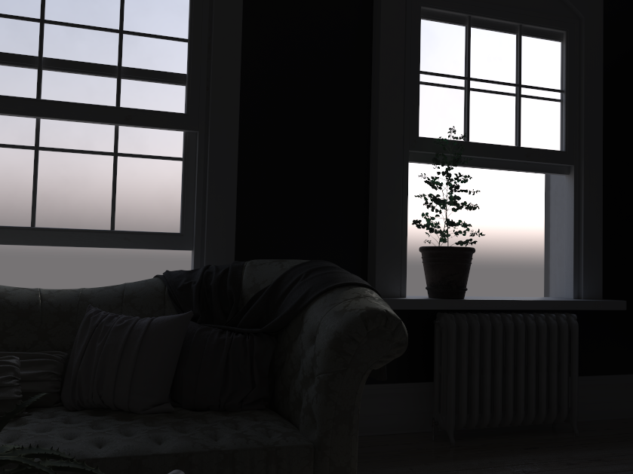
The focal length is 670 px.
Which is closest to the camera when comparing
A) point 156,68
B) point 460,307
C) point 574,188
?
point 156,68

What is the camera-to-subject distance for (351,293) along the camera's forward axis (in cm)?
293

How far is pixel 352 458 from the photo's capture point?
262 centimetres

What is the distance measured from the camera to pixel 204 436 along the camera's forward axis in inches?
101

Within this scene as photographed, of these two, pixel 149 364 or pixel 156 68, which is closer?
pixel 149 364

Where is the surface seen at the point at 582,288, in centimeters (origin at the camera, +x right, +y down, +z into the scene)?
(195, 38, 489)

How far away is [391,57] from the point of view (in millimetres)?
4440

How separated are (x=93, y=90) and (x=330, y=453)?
98.6 inches

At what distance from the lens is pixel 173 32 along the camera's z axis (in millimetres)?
4033

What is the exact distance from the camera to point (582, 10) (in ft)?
16.3

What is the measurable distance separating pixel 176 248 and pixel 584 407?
3.23m

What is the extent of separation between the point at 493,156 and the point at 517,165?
0.24 m

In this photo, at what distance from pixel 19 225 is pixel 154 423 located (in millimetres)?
1647

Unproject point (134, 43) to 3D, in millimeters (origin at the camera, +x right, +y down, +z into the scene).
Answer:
(-1074, -1146, 3958)

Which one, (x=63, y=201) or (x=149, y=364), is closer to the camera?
(x=149, y=364)

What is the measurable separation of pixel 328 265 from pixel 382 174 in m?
1.34

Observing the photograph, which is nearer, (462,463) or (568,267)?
(462,463)

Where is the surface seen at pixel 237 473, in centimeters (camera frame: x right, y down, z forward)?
(-29, 87, 247)

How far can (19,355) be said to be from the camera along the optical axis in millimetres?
3029

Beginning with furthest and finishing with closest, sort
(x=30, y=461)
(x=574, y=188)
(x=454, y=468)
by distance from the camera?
(x=574, y=188), (x=454, y=468), (x=30, y=461)

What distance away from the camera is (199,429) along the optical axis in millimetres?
2656

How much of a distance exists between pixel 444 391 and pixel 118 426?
2327 millimetres

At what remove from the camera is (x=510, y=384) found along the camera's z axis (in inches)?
172
